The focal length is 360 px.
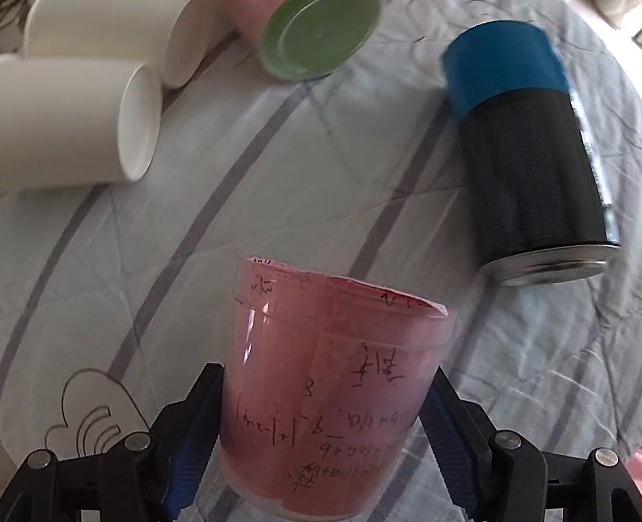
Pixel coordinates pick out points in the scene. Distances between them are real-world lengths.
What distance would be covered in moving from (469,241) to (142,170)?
0.505 feet

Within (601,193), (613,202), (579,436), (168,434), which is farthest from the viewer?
(613,202)

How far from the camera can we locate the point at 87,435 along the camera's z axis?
12.4 cm

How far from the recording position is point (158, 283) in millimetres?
143

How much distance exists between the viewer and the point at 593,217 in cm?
10.2

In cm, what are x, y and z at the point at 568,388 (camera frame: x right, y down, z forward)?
(12.5, 6.3, 14.2)

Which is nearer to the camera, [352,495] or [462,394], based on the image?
[352,495]

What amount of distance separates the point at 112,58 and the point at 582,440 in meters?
0.298

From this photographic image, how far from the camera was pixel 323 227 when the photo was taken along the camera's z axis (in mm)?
154

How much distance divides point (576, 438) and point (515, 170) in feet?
0.460

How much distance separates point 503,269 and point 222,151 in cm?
13.3

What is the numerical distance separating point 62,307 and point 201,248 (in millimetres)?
75

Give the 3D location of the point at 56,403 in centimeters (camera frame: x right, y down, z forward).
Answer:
(-12.4, 6.5, 12.5)

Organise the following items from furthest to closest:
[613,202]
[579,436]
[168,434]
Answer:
[613,202] → [579,436] → [168,434]

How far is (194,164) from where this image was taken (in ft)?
0.513

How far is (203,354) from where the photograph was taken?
138 millimetres

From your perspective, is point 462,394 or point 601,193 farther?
point 462,394

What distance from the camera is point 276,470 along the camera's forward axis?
0.078 meters

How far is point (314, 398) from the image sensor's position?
0.245ft

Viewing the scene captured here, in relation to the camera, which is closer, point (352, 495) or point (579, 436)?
point (352, 495)

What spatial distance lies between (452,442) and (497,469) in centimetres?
1.5

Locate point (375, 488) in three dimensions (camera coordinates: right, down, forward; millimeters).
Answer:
(16, 64, 86)

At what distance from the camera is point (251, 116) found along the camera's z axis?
0.164 m
